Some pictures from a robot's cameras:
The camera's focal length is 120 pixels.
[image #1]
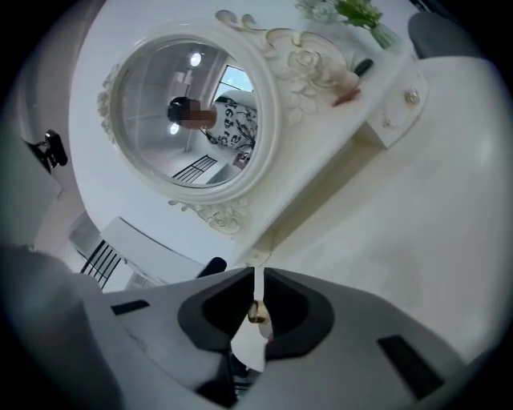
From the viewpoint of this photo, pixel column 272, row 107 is 20.4 centimeters away.
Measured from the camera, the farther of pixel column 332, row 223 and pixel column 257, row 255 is pixel column 257, row 255.
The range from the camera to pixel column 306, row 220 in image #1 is 27.4 centimeters.
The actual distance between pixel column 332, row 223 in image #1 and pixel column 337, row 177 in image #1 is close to 10.5 centimeters.
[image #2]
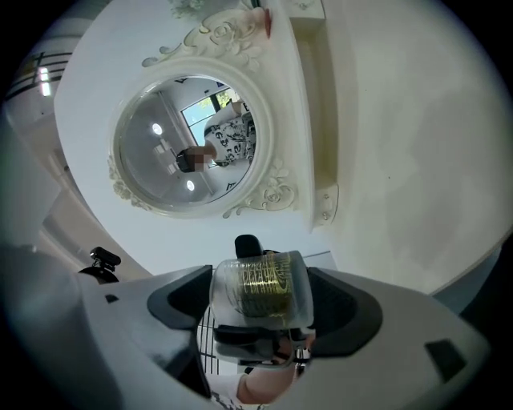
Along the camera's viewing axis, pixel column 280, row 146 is 31.6 centimeters out.
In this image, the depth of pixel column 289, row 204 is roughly 45.9 centimeters.
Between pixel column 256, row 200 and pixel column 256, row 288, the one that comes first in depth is pixel column 256, row 288.
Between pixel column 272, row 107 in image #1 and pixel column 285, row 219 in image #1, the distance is 28.8 centimeters.
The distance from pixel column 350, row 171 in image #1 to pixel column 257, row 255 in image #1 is 33.0 centimeters.
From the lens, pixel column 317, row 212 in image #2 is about 34.3 centimeters away.
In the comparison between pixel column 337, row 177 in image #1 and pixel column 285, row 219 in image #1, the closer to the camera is pixel column 337, row 177 in image #1.
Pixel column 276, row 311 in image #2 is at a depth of 7.7 centimeters.
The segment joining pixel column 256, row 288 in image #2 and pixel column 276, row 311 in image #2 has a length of 2.5 centimeters.
